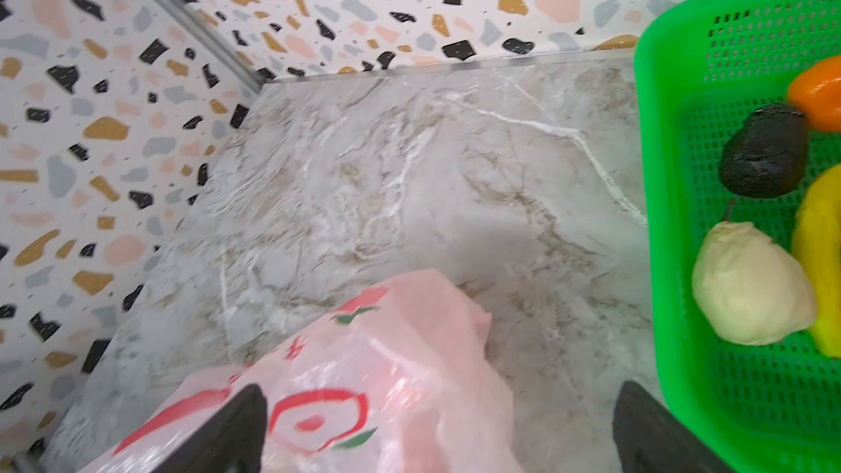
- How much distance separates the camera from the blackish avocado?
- 29.9 centimeters
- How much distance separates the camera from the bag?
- 22.4 centimeters
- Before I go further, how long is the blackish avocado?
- 7.6 centimeters
